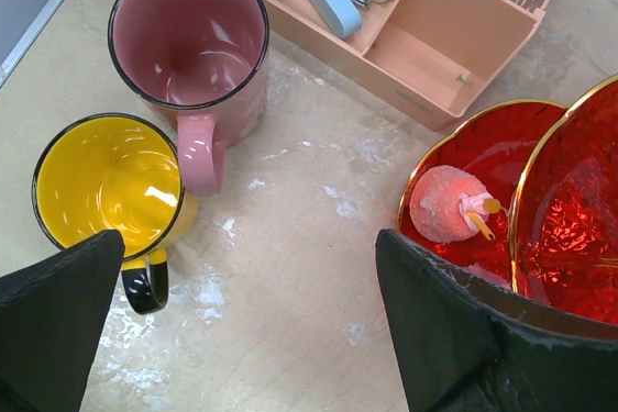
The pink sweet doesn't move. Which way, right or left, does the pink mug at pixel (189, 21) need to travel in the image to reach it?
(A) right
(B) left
A
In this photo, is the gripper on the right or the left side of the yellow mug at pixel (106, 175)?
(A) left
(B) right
B
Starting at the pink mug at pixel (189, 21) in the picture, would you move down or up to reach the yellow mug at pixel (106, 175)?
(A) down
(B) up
A
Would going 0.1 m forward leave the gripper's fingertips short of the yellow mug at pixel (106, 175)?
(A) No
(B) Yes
B
